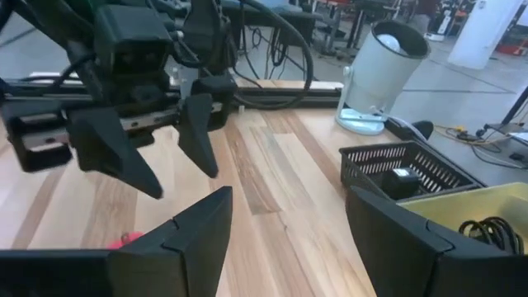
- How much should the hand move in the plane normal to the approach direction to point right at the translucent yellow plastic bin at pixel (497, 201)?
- 294 mm to the right and 130 mm down
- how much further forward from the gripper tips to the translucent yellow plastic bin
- approx. 208 mm
